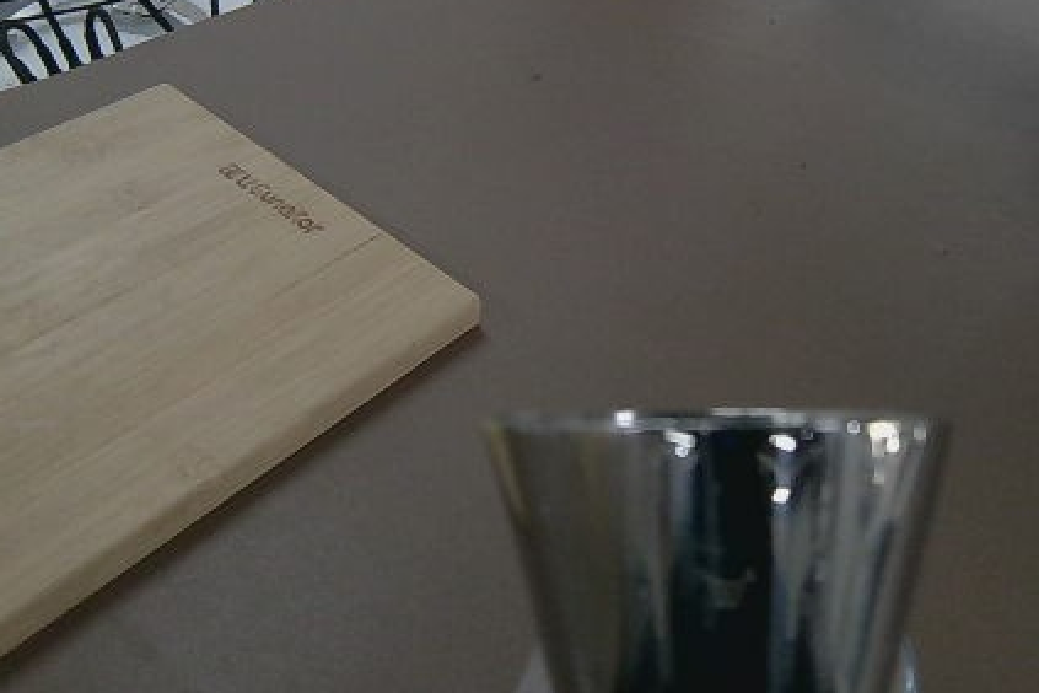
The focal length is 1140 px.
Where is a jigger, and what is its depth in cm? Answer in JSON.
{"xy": [720, 559], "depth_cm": 12.6}
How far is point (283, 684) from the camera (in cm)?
38.1
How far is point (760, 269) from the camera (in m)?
0.579
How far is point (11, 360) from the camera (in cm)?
45.6
